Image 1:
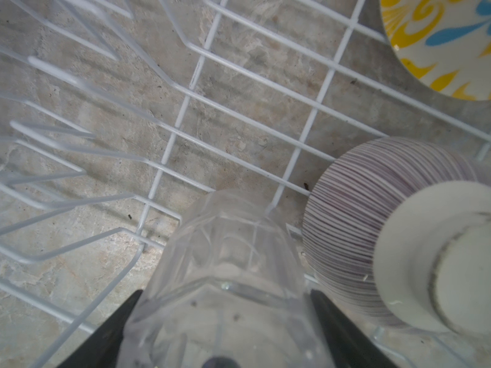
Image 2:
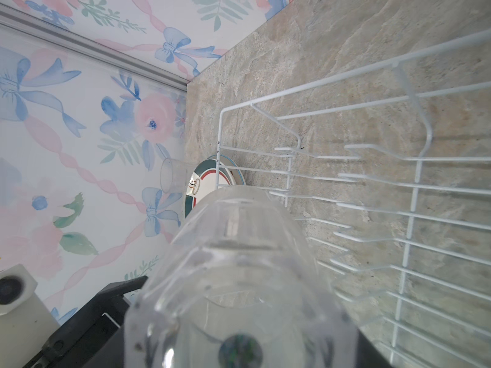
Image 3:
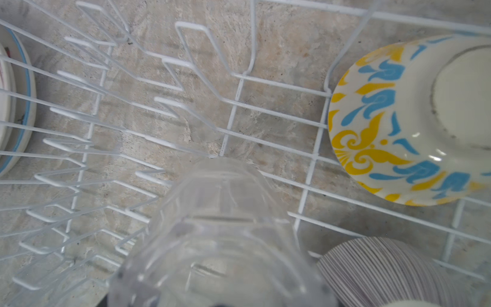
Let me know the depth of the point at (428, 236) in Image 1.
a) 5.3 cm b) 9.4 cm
b
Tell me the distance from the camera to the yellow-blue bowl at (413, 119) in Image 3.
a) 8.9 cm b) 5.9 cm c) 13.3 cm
c
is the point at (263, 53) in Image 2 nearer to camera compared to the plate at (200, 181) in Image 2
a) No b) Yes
b
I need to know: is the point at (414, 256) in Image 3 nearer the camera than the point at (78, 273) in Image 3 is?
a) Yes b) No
a
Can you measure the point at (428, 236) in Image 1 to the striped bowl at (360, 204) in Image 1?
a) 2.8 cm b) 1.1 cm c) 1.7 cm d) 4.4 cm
a
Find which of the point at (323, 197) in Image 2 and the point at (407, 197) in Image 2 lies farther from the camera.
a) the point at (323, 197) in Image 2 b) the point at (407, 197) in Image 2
a
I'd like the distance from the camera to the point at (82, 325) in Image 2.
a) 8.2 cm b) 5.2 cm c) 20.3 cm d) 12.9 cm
c
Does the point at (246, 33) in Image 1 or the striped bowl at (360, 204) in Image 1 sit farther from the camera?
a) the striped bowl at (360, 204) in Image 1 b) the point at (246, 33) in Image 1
b
